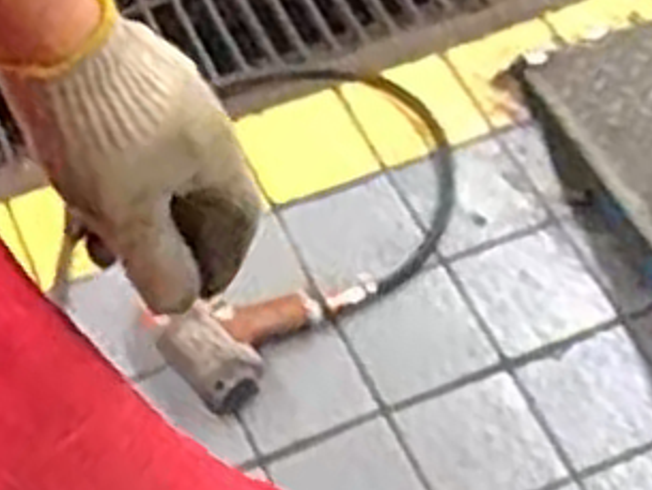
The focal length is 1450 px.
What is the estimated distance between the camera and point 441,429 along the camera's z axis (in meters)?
1.614

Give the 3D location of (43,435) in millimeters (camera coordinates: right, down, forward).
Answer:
(-125, 84, 633)

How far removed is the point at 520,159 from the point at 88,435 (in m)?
1.242

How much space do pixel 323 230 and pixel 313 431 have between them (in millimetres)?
277

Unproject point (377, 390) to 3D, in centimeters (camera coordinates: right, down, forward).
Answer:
(5.7, 16.3, 163.3)

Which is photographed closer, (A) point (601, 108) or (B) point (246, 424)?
(B) point (246, 424)

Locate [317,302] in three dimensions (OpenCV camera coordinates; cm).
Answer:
(-1.0, 6.7, 168.9)

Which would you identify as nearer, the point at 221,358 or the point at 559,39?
the point at 221,358

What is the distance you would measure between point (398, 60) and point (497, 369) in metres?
0.509

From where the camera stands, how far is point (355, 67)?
6.490 ft

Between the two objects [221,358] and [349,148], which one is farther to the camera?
[349,148]

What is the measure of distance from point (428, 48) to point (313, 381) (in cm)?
56.9

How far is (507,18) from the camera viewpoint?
6.627ft

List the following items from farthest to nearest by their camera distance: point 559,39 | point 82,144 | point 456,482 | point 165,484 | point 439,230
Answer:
point 559,39
point 439,230
point 456,482
point 165,484
point 82,144

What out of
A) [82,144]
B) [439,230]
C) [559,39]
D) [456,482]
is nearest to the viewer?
[82,144]

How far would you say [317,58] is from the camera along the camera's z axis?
6.555ft

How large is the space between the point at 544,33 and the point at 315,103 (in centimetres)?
32.1

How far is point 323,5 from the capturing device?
2052mm

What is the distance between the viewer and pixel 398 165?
6.026 ft

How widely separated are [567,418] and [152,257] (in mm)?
1083

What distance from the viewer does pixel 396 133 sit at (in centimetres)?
187.2

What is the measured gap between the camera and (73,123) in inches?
22.55

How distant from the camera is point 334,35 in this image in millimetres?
2025
